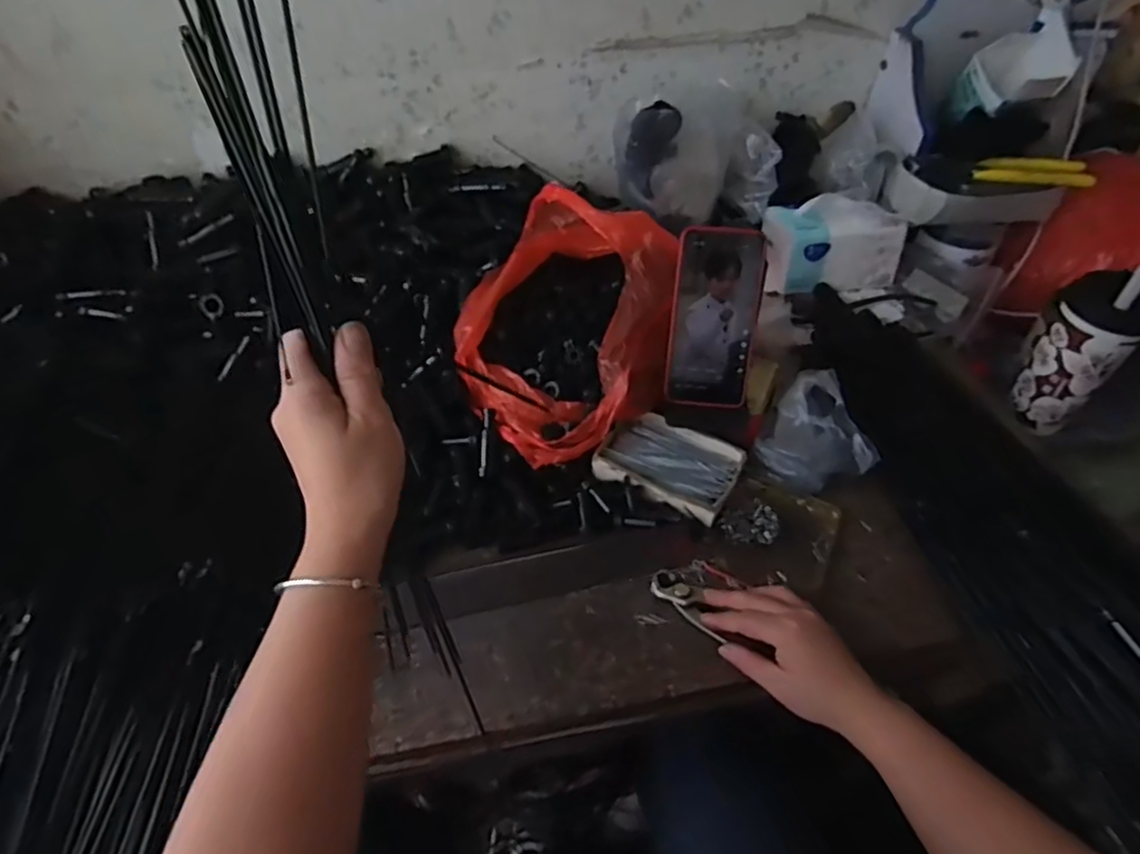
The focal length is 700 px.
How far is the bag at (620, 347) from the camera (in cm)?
68.7
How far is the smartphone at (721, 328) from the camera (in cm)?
64.8
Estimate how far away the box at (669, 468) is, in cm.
66.0
